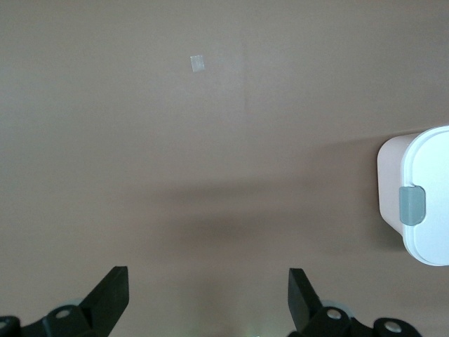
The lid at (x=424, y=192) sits 43.0 cm from the gripper's fingertips.
